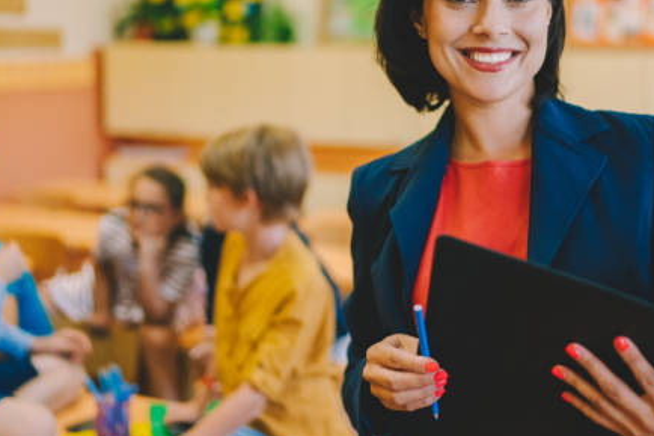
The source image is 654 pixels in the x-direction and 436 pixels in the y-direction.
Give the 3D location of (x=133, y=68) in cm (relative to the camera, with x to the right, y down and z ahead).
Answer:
(-129, -99, 558)

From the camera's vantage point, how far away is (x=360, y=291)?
1.12 meters

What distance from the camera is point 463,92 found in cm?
105

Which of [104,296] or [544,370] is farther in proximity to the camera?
[104,296]

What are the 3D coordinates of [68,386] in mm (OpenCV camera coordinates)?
(-635, 414, 2100)

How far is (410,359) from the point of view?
0.92 m

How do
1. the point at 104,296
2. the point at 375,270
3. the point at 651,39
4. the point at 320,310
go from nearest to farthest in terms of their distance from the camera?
1. the point at 375,270
2. the point at 320,310
3. the point at 104,296
4. the point at 651,39

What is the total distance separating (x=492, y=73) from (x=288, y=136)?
1080mm

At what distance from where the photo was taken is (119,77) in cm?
563

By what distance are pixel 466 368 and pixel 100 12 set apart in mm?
5309

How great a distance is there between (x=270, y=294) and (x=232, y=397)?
234 mm

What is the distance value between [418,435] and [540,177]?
341mm

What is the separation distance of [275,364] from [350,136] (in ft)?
11.5

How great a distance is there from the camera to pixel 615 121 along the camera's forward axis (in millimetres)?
989

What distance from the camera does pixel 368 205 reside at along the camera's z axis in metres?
1.13

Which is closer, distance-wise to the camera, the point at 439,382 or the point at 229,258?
the point at 439,382

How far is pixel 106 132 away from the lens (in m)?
5.86

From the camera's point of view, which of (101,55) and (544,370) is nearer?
(544,370)

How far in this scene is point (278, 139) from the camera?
6.68 ft

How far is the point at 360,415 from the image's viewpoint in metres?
1.08

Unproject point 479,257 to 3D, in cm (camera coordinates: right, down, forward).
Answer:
(15, 4, 84)

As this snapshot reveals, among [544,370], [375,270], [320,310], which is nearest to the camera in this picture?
[544,370]

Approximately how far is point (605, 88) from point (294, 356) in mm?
3309
